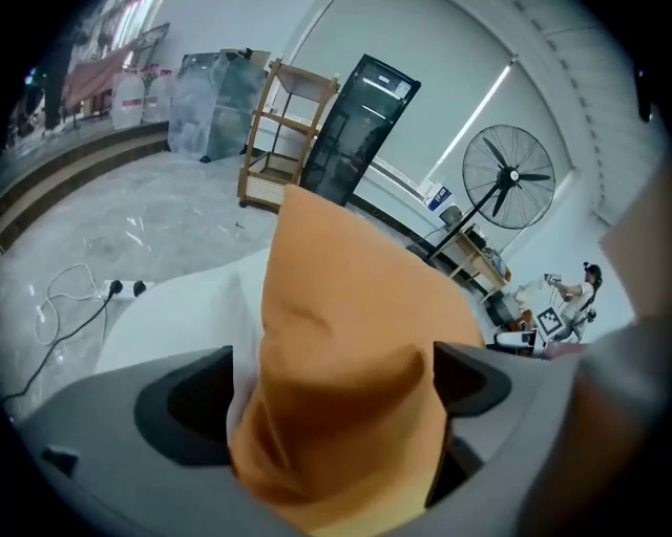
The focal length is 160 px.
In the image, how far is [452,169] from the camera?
4.199 feet

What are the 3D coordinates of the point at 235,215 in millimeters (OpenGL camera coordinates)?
(-480, 260, -661)

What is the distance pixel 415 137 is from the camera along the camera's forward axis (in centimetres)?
116.3

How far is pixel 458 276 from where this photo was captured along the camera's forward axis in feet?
5.894

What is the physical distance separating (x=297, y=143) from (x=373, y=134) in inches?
28.36

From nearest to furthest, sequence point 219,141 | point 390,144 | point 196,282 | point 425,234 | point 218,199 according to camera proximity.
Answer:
1. point 196,282
2. point 218,199
3. point 219,141
4. point 390,144
5. point 425,234

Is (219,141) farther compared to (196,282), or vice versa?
(219,141)

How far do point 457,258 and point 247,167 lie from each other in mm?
2253

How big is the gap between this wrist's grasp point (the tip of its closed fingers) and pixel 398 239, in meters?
1.535

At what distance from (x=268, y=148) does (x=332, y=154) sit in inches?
30.37

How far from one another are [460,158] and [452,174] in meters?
0.193

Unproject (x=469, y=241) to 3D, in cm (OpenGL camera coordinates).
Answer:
(125.6, 26.4, -122.0)

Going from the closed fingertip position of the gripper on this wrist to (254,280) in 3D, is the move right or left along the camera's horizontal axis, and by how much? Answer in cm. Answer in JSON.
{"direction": "left", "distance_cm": 11.0}

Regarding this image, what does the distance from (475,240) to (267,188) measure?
1972 mm

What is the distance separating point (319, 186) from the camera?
3.452 feet

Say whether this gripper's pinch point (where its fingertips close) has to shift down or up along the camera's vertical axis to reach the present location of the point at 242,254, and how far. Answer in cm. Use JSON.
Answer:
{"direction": "up", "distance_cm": 11.2}

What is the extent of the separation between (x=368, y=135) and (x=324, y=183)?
0.423m

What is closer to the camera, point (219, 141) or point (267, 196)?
point (267, 196)

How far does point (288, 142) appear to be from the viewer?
1136mm

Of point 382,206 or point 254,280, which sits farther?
point 382,206

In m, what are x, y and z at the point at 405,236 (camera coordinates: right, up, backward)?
(0.777, 0.373, -1.667)

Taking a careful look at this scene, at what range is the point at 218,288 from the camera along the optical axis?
0.157 meters

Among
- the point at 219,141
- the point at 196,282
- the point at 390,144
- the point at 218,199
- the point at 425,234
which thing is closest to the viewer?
the point at 196,282

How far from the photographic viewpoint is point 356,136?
2.652 feet

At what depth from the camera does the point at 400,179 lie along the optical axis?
1475mm

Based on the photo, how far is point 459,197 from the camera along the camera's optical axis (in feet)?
4.770

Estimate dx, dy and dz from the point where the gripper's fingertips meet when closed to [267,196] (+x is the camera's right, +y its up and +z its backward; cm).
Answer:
(-35.2, 41.9, -60.1)
